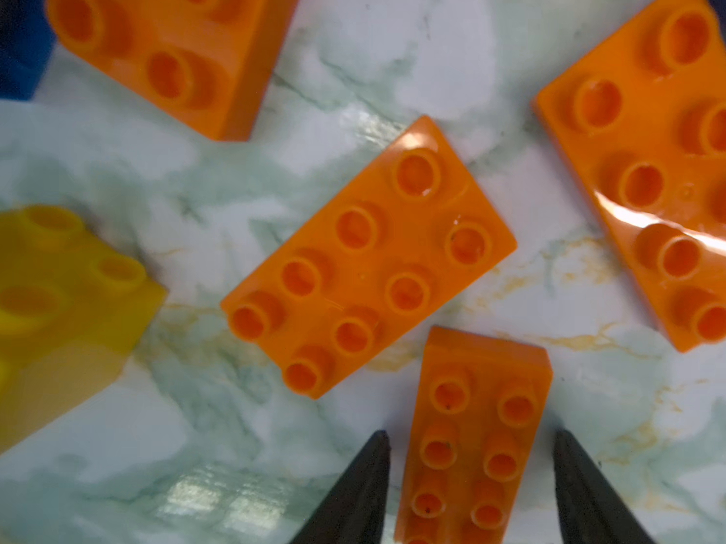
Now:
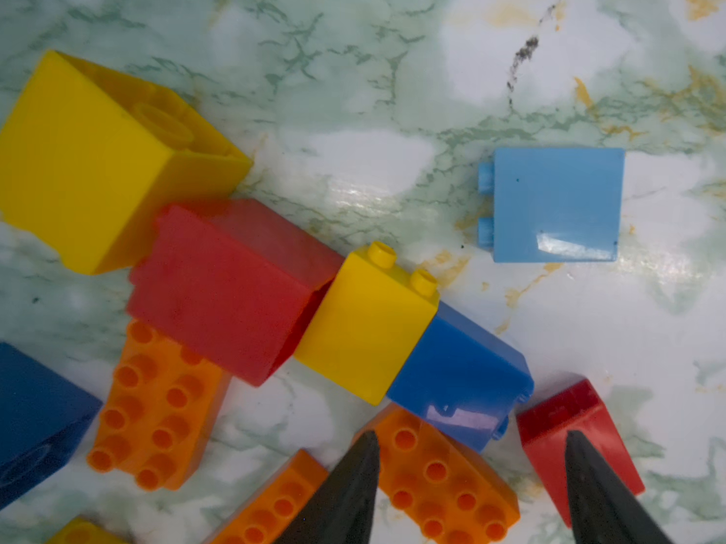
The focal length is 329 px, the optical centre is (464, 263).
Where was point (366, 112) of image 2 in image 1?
out of view
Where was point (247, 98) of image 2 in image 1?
out of view
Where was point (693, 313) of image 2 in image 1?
out of view
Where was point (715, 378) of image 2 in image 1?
out of view
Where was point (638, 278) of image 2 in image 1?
out of view
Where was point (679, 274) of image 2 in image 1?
out of view
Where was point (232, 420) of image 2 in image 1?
[314, 42]
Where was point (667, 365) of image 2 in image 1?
out of view
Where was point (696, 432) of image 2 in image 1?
out of view
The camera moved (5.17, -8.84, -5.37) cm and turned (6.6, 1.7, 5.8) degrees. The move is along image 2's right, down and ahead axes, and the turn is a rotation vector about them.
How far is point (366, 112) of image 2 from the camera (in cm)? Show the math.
In image 1: out of view, so can't triangulate
Depth by eye ≈ 10.6 cm
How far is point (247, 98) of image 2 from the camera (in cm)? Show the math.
In image 1: out of view, so can't triangulate
Depth by eye ≈ 10.4 cm
